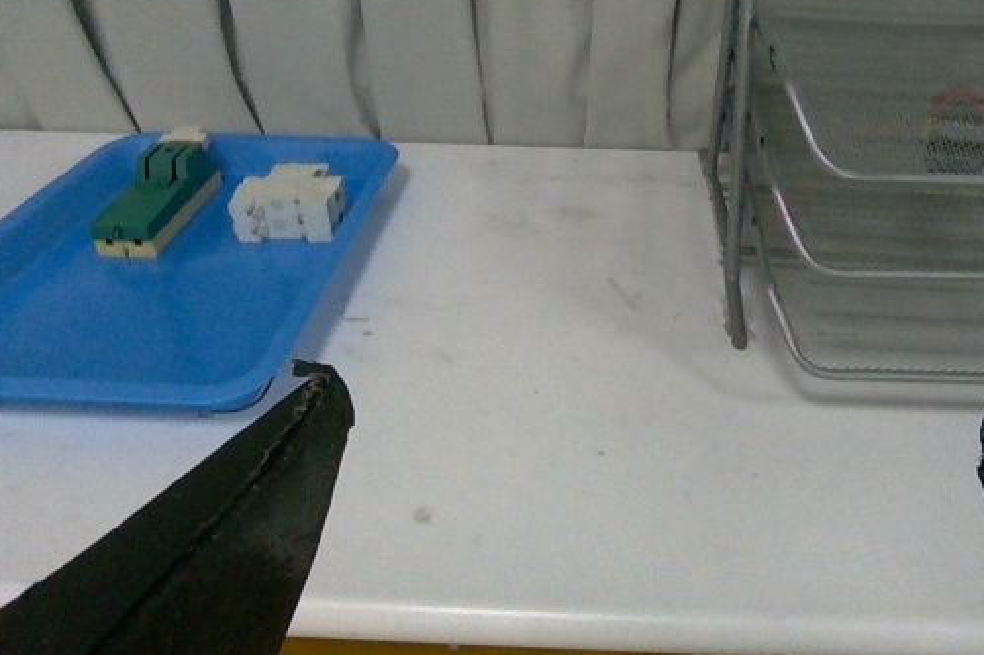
**Estimate the actual length of the green-topped beige block.**
About 4.8in, I think.

**Exceeds 1.5in in width: the white blocky component? Reply YES or NO.**
YES

**Tell me how wide the green-topped beige block is.**
About 2.2in across.

